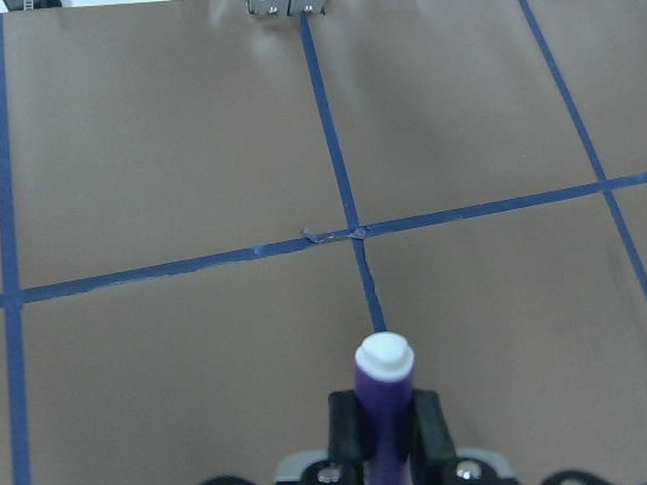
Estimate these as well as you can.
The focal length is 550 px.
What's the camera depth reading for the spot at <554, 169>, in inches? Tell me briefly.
19.4 inches or so.
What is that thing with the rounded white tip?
It is a purple cylinder that looks like a marker or pen.
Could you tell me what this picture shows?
A dark gripper holds a purple, white-tipped cylinder over a tan surface marked into a grid with blue lines.
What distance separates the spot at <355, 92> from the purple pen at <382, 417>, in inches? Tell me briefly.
That's roughly 15.1 inches.
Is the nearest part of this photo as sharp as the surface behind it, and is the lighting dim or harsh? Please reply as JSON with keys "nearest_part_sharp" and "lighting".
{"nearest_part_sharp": false, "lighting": "dim"}
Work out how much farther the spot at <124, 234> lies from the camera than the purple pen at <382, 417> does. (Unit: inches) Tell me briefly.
The spot at <124, 234> is farther by 10.4 inches.
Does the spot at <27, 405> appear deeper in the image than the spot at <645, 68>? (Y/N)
N
